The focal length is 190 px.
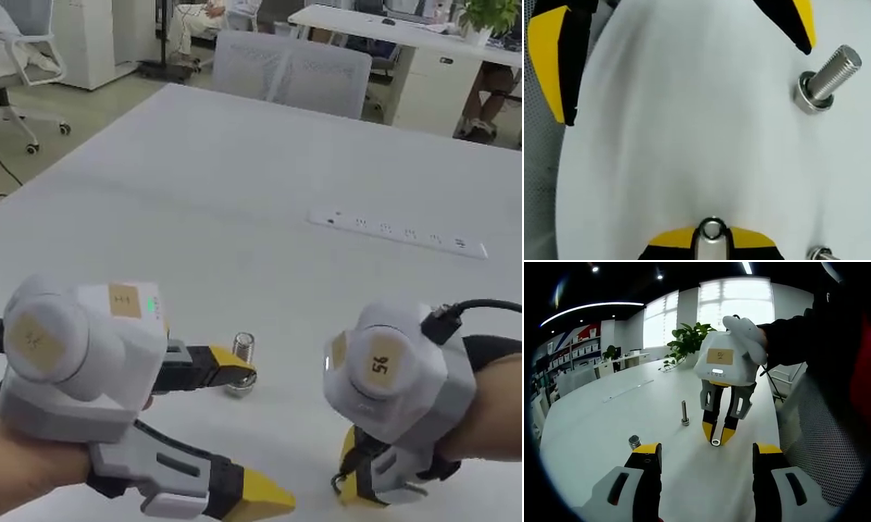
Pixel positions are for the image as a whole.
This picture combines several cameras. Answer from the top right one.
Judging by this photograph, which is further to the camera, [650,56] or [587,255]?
[650,56]

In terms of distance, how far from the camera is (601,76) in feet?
0.521

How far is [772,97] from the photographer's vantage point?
0.146 m

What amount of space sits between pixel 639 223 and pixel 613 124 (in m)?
0.079

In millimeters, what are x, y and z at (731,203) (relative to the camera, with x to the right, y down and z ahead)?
(23, 50, 122)

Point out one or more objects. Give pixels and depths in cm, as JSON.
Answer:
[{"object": "washer", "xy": [713, 231], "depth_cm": 11.5}]

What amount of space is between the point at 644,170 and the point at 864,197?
0.193m

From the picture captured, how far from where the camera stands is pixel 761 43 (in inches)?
6.49

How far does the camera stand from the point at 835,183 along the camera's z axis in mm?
121

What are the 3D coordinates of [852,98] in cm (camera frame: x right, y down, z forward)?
(15.8, -3.6, 14.6)

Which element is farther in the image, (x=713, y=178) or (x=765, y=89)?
(x=765, y=89)

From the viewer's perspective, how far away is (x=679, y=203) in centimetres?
12.3

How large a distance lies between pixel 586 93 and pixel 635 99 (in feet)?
0.179

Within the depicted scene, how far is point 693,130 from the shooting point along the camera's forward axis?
0.139m

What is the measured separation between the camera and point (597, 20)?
0.605 feet

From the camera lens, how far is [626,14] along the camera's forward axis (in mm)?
187

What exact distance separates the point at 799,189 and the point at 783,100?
0.239 feet
